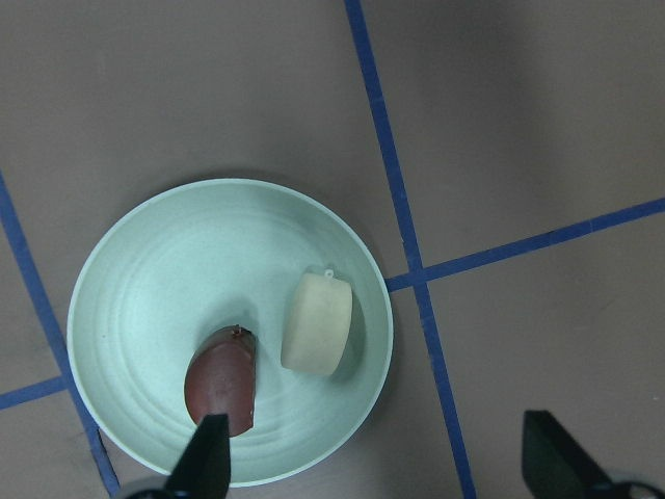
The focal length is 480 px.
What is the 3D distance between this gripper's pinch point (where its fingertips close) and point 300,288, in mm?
149

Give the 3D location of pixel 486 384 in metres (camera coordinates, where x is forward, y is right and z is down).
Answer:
(0.350, 0.109, 0.099)

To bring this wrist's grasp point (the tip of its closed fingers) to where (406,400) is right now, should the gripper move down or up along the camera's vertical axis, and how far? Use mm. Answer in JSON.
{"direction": "down", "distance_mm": 51}

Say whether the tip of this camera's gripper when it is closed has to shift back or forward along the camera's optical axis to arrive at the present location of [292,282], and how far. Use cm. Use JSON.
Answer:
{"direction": "forward", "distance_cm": 15.9}

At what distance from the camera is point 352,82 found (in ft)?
1.011

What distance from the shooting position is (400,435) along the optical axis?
34.9cm

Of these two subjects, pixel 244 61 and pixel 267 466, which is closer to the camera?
pixel 244 61

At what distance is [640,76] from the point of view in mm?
330

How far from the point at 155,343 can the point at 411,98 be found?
0.762 ft

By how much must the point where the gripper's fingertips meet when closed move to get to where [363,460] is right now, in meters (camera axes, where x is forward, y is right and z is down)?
(0.188, 0.007, 0.095)

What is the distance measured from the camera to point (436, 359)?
1.125 feet

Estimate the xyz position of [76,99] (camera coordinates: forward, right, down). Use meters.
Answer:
(0.291, -0.158, -0.091)

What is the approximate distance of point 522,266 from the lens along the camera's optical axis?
34.0 centimetres

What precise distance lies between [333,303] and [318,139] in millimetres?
105

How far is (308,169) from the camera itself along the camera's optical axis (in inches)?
12.32

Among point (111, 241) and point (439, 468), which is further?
point (439, 468)

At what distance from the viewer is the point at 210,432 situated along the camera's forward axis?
0.431ft

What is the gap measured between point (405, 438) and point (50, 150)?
0.305 meters

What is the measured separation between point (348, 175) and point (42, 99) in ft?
0.630

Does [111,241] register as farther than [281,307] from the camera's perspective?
No

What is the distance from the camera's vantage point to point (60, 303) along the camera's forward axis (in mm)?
308

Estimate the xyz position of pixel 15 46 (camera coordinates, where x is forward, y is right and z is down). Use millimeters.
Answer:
(283, -191, -120)

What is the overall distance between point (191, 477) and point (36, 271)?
9.88 inches

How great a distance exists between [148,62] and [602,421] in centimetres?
40.9

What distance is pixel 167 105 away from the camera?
0.976ft
